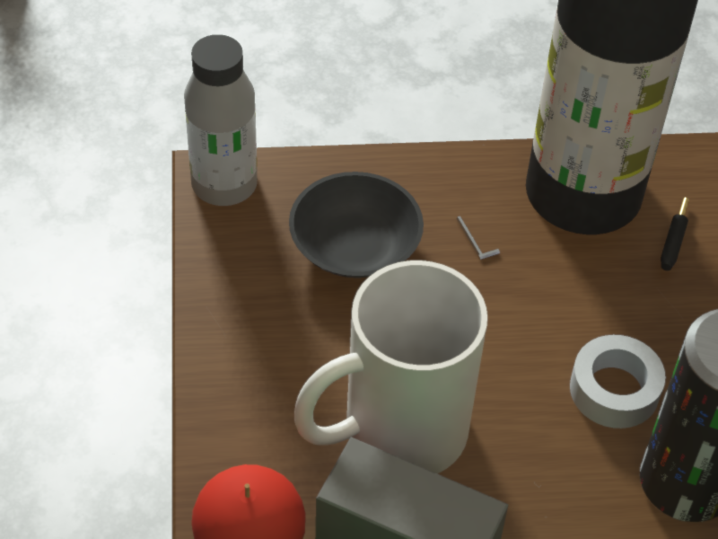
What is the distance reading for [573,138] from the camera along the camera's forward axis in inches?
35.59

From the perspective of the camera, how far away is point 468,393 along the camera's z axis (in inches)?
31.85

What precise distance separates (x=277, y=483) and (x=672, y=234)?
1.043ft

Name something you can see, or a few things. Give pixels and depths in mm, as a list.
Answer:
- hex key (474, 242): 954 mm
- bowl (355, 224): 958 mm

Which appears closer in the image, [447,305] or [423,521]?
[423,521]

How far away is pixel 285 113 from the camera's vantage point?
6.772ft

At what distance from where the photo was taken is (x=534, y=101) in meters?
2.094

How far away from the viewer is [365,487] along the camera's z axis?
0.776 m

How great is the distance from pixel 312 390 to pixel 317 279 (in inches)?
6.30

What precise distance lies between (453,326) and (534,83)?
1.325 m

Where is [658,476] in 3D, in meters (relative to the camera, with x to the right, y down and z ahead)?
(0.161, 0.111, 0.823)

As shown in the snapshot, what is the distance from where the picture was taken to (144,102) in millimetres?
2068

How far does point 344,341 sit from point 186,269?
110 mm

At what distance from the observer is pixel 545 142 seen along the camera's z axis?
0.929 meters

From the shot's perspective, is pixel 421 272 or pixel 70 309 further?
pixel 70 309

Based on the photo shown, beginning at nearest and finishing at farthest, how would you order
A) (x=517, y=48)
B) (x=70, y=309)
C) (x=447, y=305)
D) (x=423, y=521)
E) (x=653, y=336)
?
(x=423, y=521) < (x=447, y=305) < (x=653, y=336) < (x=70, y=309) < (x=517, y=48)

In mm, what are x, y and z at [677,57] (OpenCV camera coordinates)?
(179, -119, 861)

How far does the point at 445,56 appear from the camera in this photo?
2142 millimetres
